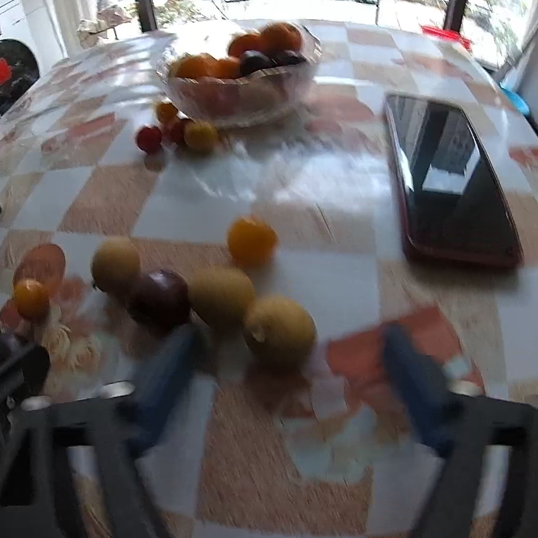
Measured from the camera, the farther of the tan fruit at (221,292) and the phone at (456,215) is the phone.
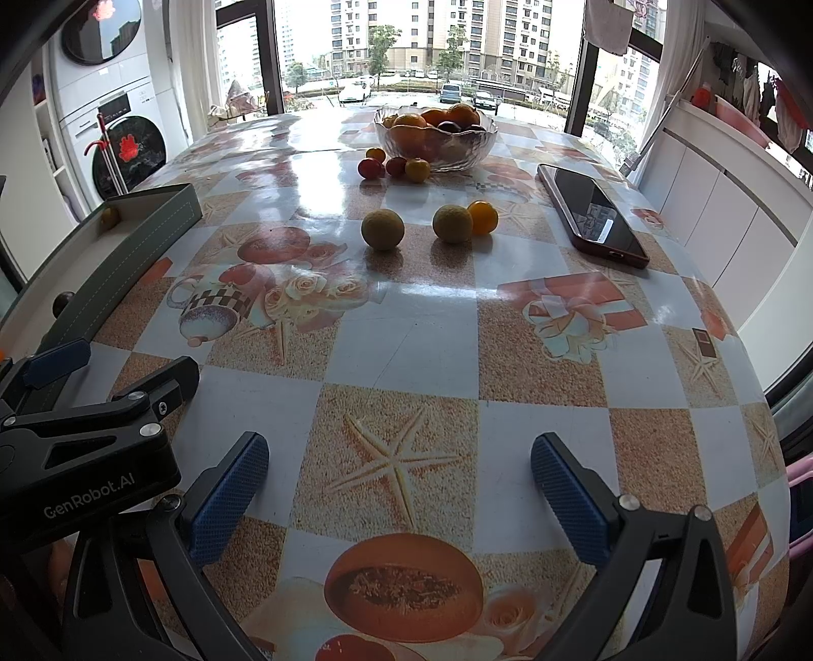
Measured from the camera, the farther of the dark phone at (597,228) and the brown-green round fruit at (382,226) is the dark phone.
